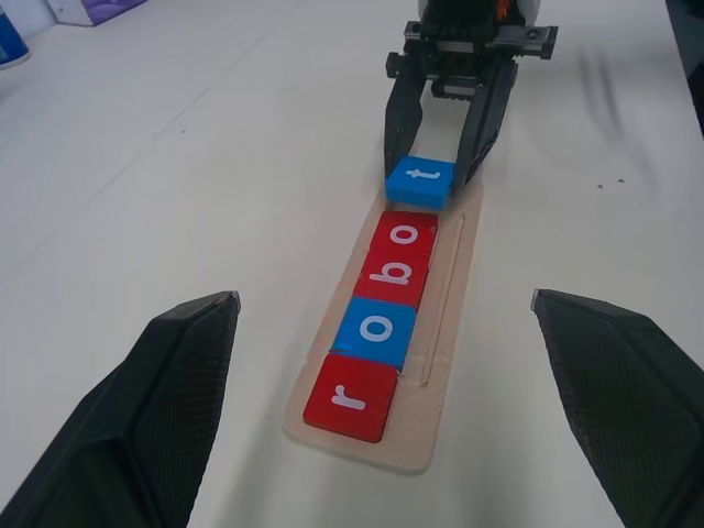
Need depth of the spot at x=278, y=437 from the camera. 6.8 in
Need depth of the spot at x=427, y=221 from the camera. 9.0 in
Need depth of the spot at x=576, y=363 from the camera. 3.4 in
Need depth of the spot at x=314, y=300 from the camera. 8.5 in
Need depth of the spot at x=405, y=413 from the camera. 6.6 in
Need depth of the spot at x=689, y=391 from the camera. 2.4 in
